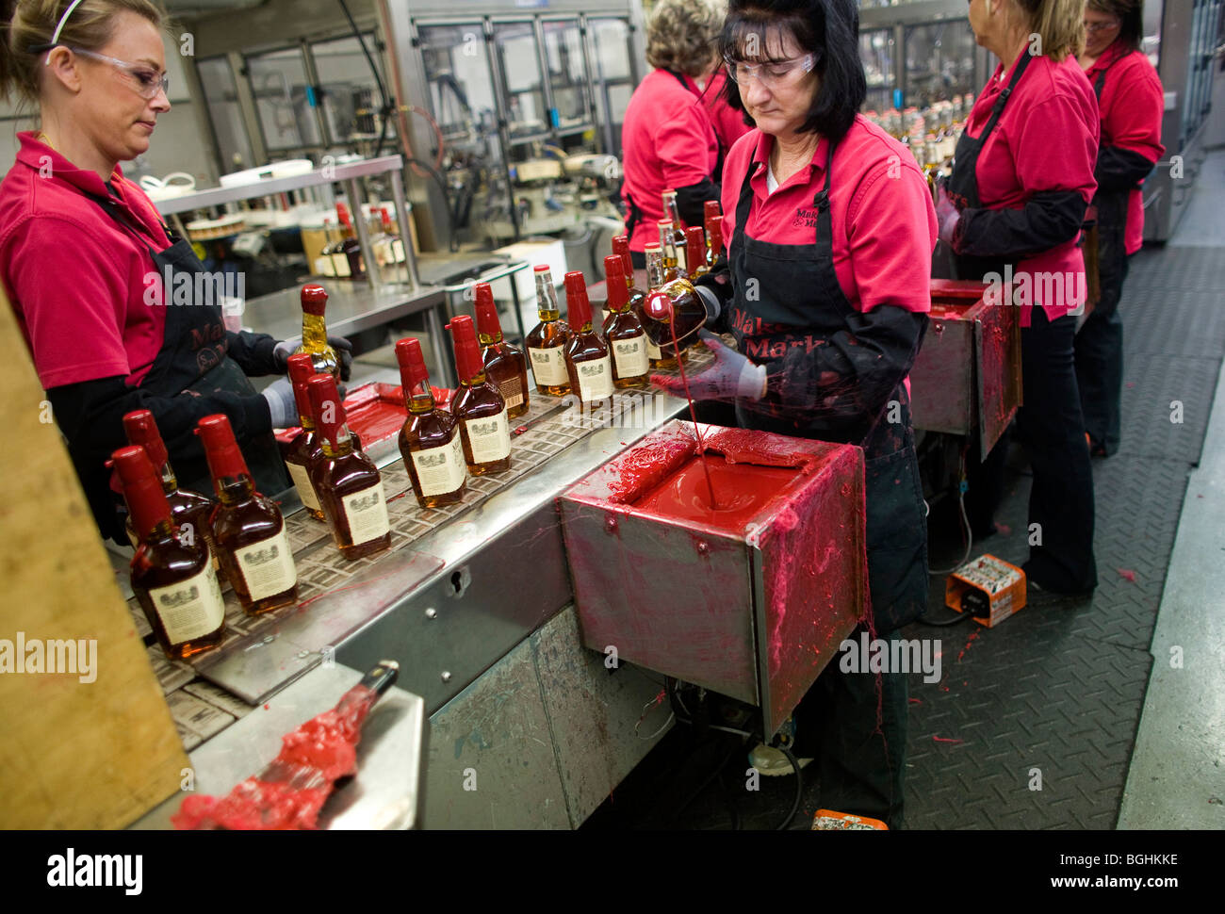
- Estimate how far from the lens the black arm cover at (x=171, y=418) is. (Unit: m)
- approx. 1.86 meters
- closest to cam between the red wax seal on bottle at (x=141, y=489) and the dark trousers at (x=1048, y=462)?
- the red wax seal on bottle
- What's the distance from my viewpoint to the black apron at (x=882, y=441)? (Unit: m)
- approx. 2.00 meters
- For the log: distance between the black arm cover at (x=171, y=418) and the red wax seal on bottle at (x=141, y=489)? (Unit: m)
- approx. 0.48 meters
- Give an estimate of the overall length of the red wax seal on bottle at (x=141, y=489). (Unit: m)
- approx. 0.11 meters
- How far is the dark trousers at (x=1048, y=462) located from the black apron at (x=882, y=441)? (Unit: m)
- approx. 1.03 meters
